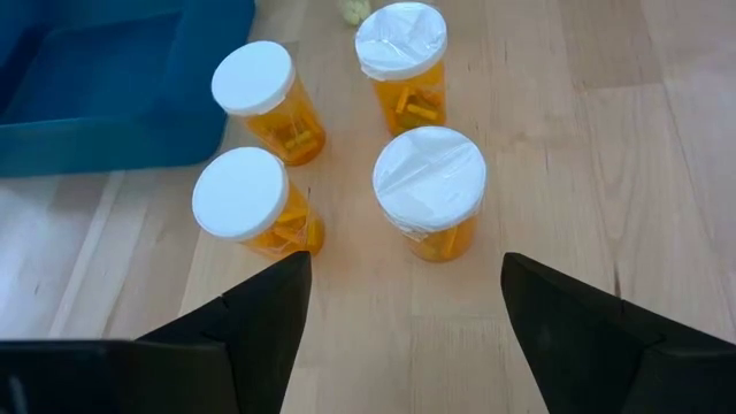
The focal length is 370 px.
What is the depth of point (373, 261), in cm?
21.1
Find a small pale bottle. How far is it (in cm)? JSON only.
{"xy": [430, 165], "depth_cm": 14.9}
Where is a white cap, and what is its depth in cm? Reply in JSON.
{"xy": [403, 32], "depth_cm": 18.3}
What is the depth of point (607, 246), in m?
0.187
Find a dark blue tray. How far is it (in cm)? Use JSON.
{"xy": [110, 61], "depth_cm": 34.2}
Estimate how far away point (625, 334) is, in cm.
6.0
